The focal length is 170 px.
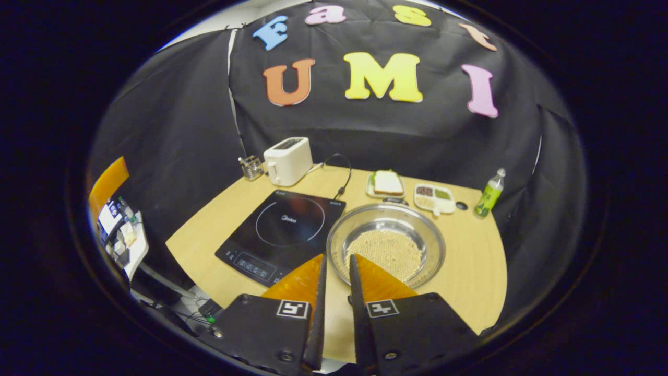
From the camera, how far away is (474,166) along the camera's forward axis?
631mm

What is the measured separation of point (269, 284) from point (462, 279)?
18.07 inches

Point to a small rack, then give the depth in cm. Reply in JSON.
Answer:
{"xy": [251, 167], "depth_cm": 74.0}

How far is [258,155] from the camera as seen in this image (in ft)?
3.453

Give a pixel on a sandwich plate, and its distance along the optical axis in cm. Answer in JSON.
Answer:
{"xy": [387, 184], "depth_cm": 61.6}

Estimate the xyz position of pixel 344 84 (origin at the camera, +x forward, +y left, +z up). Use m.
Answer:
(0.649, -0.045, 0.584)

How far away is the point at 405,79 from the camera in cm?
54.5

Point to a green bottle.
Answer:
[489, 194]

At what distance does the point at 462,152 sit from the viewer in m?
0.625

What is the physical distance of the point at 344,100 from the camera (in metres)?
0.700

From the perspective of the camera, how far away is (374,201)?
1.940ft

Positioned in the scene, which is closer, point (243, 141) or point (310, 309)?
point (310, 309)

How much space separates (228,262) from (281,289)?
34.0 centimetres

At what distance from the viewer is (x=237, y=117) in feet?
2.971

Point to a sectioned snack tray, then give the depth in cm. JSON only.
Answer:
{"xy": [433, 197], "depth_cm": 55.8}

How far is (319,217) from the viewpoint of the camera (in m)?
0.460

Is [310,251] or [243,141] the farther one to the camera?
[243,141]

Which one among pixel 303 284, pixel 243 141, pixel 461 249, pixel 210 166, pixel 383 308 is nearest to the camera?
pixel 383 308

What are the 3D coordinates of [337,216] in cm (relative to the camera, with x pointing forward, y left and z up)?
(46.3, -0.7, -7.6)

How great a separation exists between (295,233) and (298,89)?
801 millimetres

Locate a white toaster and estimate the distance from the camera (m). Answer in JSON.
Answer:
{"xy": [287, 161], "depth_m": 0.622}

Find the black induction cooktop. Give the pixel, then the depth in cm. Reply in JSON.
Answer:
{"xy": [284, 227], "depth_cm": 42.4}

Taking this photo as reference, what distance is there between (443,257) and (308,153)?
0.712 meters
